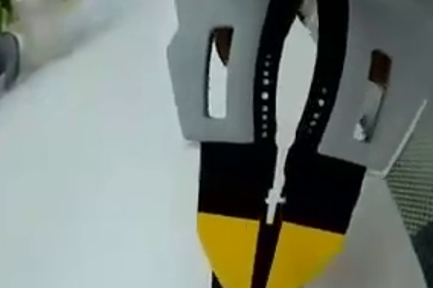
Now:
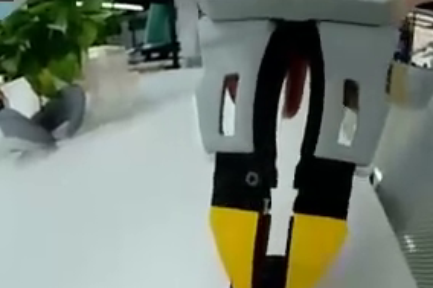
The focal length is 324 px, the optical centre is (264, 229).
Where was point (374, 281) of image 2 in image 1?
[370, 257]
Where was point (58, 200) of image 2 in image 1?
[2, 182]
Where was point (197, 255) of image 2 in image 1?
[164, 240]
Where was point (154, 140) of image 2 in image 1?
[99, 78]
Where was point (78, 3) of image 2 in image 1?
out of view
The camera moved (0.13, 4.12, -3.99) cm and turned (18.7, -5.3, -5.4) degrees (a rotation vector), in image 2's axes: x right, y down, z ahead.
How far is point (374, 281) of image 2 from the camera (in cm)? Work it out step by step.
Match in image 1: (370, 257)
Lens distortion: too large to triangulate
Estimated depth ≈ 18.6 cm
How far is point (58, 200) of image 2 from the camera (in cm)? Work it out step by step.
Match in image 1: (2, 182)
Lens distortion: too large to triangulate
Estimated depth ≈ 27.5 cm
